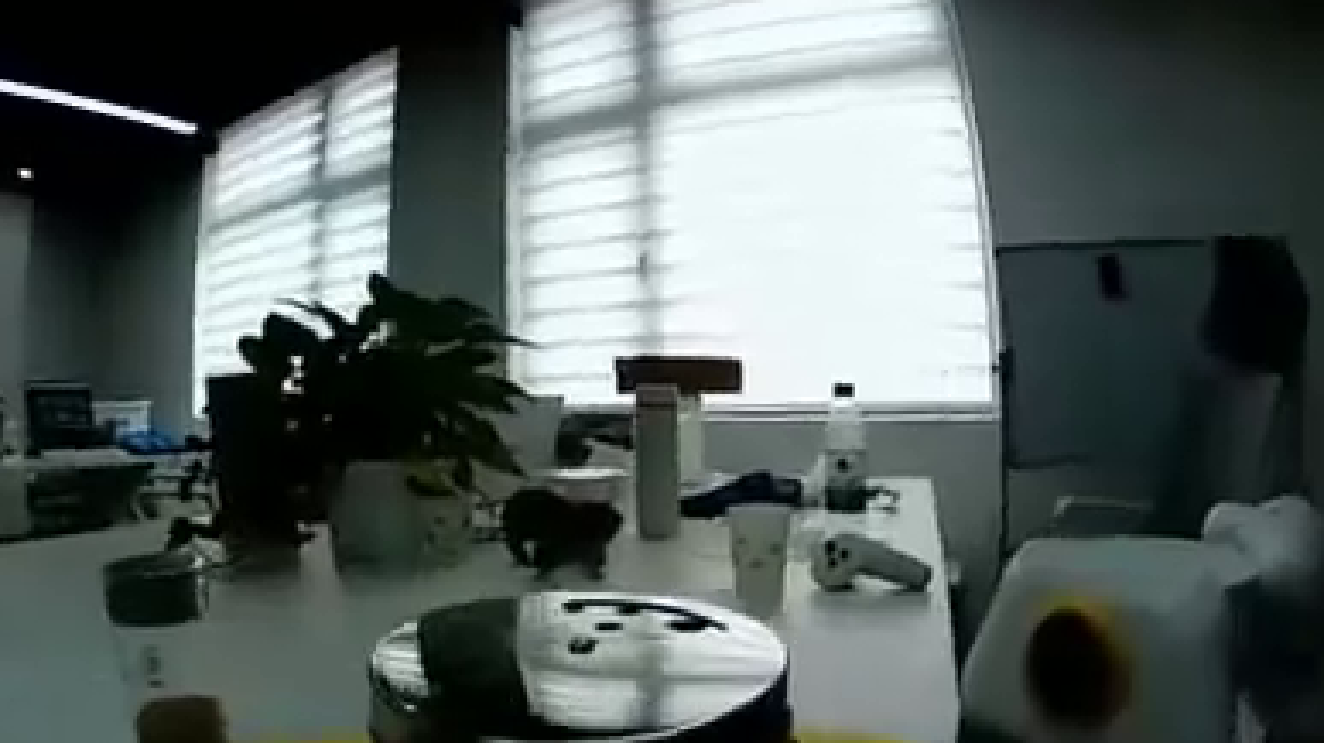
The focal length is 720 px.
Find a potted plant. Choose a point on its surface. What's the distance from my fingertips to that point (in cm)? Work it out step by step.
Where the fingertips would meet: pixel (577, 698), depth ≈ 12.4 cm
Potted plant: pixel (398, 388), depth ≈ 86.0 cm
Forward = object depth - fingertip depth = 86.0 - 12.4 = 73.6 cm
Right of the fingertips ≈ -23.4 cm
Down from the fingertips ≈ -8.9 cm
Straight-line distance = √(forward² + right² + down²) = √(73.6² + (-23.4)² + (-8.9)²) = 77.7 cm
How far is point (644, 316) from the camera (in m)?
2.463
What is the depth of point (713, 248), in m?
2.339
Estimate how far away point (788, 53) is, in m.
2.168
